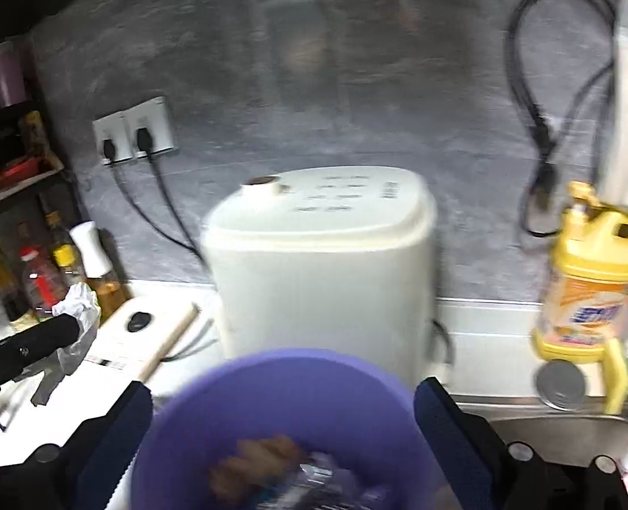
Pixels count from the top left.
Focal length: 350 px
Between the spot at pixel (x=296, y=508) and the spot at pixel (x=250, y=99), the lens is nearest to the spot at pixel (x=296, y=508).
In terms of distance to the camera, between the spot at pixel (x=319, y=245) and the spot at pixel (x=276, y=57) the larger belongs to the spot at pixel (x=276, y=57).
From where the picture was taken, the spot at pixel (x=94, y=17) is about 15.7 inches away.
